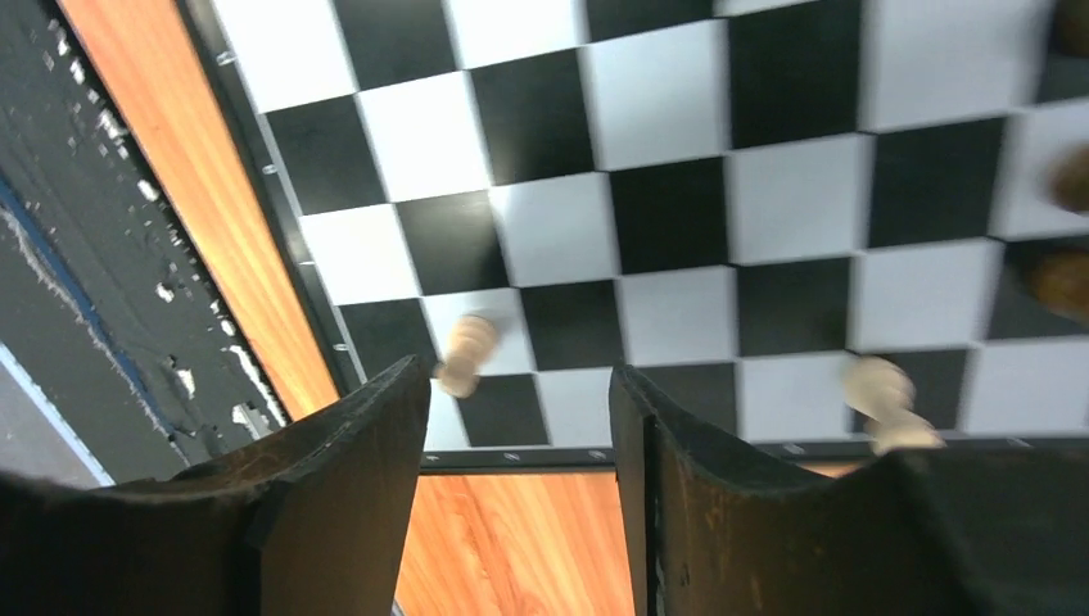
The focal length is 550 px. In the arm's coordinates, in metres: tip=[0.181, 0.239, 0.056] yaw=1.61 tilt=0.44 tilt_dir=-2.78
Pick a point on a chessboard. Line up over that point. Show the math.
Chessboard: pixel (719, 191)
Spot straight below the gripper: (534, 322)
Error right in the image ~ 0.051 m
Error up in the image ~ 0.044 m
Image right, in the arm's axes = (cos(yaw), sin(yaw)) = (cos(1.61), sin(1.61)) = (-0.039, 0.999)
Image up, in the arm's axes = (-sin(yaw), cos(yaw)) = (-0.999, -0.039)
Move = error right * image right + error up * image up = 0.051 * (-0.039, 0.999) + 0.044 * (-0.999, -0.039) = (-0.046, 0.049) m
Target = tip + move = (0.181, 0.239) + (-0.046, 0.049) = (0.135, 0.288) m
Distance to move = sqrt((-0.046)**2 + 0.049**2) = 0.067 m
Already lined up (within 0.02 m)? 0.067 >= 0.02, so no
